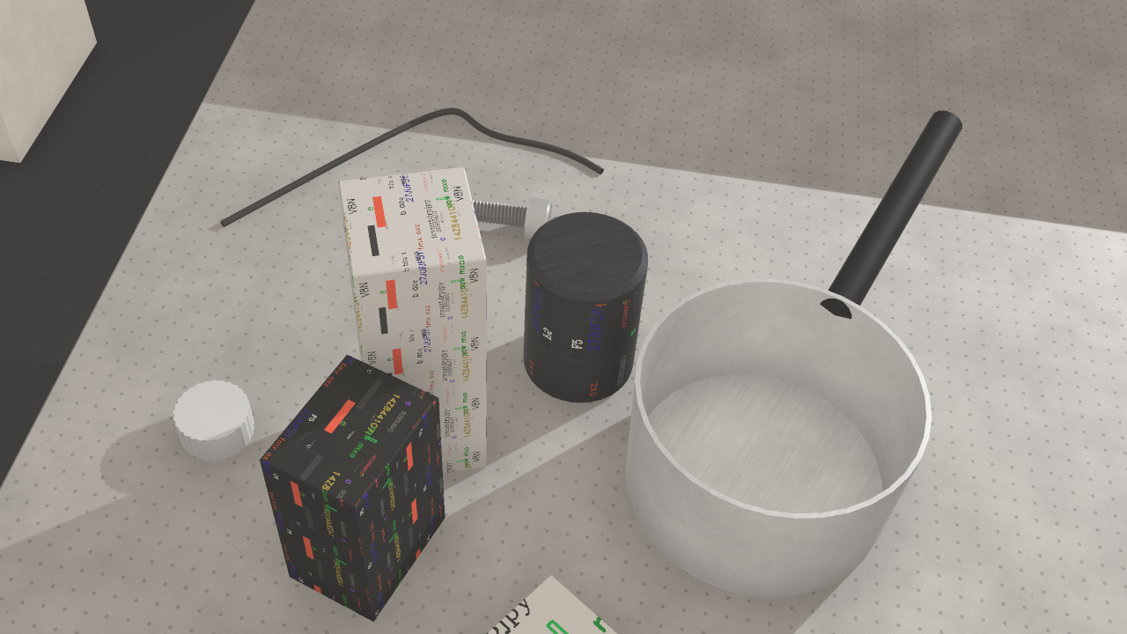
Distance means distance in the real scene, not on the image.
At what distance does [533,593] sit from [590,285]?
0.181 meters

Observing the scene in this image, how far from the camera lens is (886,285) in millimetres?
900

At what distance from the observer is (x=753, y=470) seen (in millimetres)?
789

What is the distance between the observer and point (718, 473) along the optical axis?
786 mm

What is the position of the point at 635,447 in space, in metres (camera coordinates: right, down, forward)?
(0.042, 0.077, 0.732)

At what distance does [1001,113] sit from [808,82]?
0.522 ft

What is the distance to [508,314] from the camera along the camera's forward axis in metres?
0.866

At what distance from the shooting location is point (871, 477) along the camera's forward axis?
2.590ft

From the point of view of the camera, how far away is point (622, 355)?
0.794 meters

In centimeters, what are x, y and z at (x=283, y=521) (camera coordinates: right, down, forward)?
(-15.1, 11.1, 67.6)

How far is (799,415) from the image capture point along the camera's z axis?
81.8cm

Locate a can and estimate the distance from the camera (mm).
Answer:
[583,305], 741 mm

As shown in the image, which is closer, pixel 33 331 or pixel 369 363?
pixel 369 363

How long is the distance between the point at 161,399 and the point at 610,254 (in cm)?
30.6

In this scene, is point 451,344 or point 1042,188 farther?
point 1042,188

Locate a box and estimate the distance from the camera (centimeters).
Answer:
(423, 296), 64.8 centimeters

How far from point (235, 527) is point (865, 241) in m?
0.426

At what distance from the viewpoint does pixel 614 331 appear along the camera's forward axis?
766 millimetres

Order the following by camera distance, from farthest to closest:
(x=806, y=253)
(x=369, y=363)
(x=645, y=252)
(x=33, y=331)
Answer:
(x=33, y=331)
(x=806, y=253)
(x=645, y=252)
(x=369, y=363)
